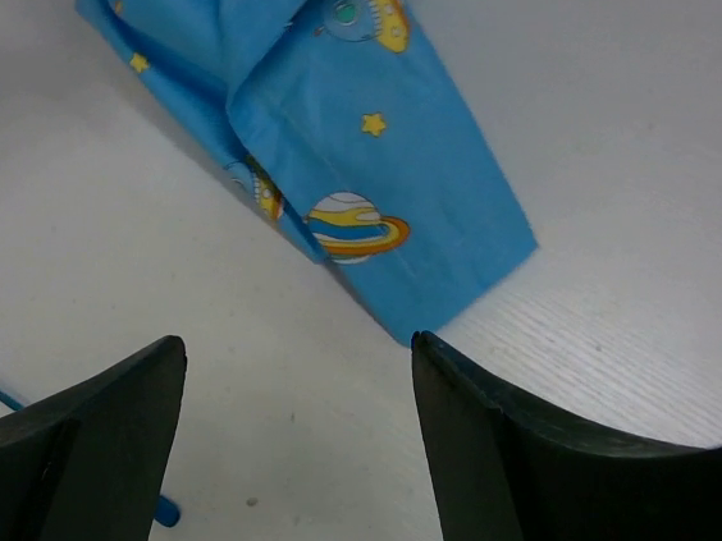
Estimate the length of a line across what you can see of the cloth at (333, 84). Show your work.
Actual size ≈ 12.0 cm
Edge pixels: (234, 178), (410, 12)
Size in the image = √((410 − 234)² + (178 − 12)²) = 242 px
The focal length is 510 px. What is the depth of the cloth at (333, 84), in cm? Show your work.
Distance from the camera = focal length × actual size ÷ size in the image = 510 × 12.0 ÷ 242 = 25.3 cm
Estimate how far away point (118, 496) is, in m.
0.099
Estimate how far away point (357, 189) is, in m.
0.247
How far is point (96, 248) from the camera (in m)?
0.305
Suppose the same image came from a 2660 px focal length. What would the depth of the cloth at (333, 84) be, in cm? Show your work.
Distance from the camera = focal length × actual size ÷ size in the image = 2660 × 12.0 ÷ 242 = 131.9 cm
